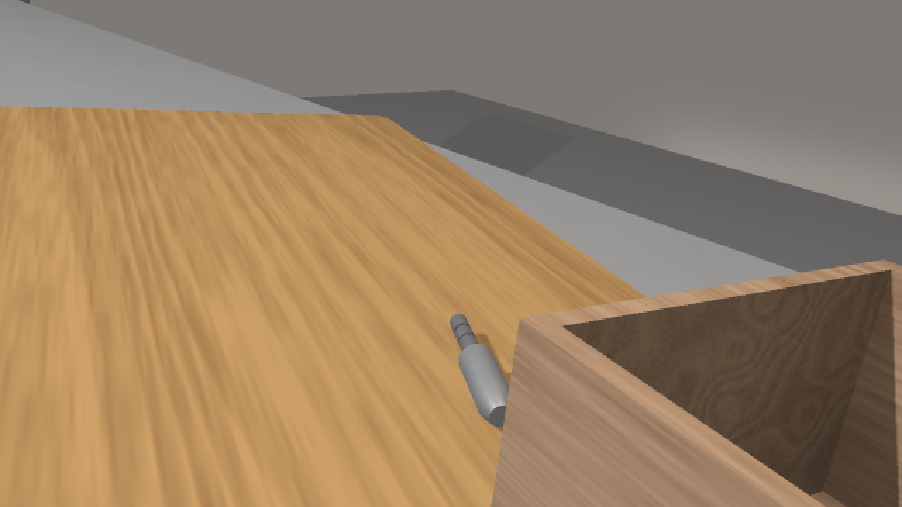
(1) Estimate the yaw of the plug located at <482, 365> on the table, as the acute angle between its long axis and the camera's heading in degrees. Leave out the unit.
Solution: 13
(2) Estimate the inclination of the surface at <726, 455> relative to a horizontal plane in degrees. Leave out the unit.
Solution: 1
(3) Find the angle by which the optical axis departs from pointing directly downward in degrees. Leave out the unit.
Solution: 70
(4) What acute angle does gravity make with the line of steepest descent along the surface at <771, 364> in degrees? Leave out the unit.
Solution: 0
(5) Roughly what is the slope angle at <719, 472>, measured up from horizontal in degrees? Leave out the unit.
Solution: 89
